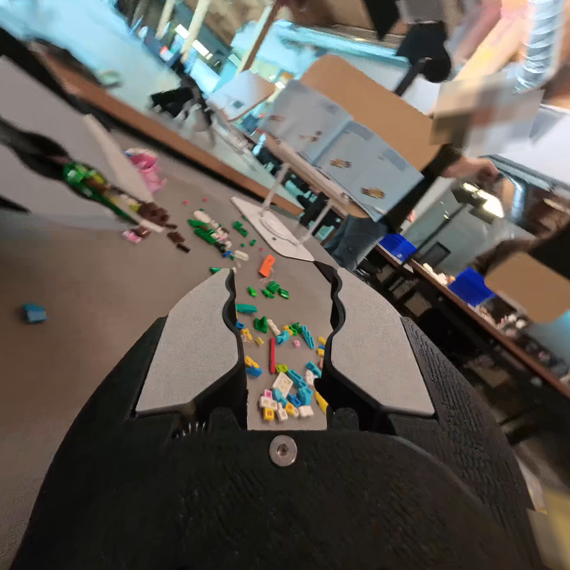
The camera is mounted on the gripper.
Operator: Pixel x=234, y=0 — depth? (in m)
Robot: approx. 4.878 meters
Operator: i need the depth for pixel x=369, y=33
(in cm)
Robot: approx. 413.5 centimeters
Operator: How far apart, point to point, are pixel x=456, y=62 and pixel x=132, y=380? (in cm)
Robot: approx. 368.9 centimeters
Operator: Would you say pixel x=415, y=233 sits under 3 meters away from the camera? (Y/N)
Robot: N
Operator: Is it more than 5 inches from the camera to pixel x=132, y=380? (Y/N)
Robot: N
